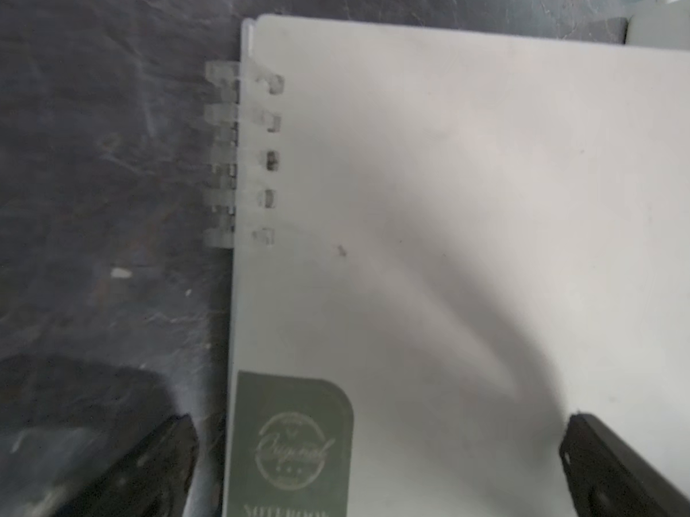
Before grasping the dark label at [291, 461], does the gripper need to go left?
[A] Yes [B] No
A
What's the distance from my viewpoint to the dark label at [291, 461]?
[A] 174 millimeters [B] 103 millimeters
B
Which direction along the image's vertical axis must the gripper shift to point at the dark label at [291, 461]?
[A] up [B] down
B
